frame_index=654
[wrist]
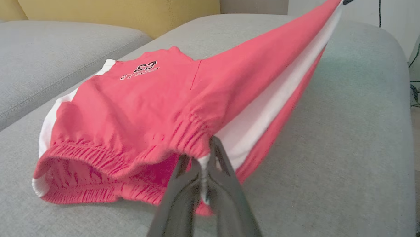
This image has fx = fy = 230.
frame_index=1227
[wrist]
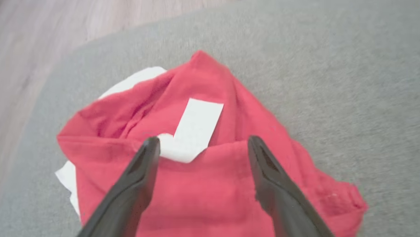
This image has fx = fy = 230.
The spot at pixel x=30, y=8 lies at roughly 113.8 centimetres from the camera.
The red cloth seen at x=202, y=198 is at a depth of 12.0 centimetres.
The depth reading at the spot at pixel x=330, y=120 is 16.9 centimetres.
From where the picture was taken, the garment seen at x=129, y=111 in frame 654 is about 24.5 centimetres away.
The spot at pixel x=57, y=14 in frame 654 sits 101.6 centimetres from the camera.
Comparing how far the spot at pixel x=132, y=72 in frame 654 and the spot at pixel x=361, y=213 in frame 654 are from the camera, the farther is the spot at pixel x=132, y=72 in frame 654.
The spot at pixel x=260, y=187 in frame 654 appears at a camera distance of 18.9 centimetres.
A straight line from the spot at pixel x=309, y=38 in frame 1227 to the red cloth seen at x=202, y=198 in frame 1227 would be 18.2 centimetres long.
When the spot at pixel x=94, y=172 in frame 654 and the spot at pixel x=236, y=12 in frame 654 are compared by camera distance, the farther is the spot at pixel x=236, y=12 in frame 654.
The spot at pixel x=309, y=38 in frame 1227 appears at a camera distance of 21.6 centimetres.
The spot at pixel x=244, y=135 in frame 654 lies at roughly 12.8 centimetres from the camera.
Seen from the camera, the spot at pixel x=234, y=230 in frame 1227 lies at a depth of 11.5 centimetres.
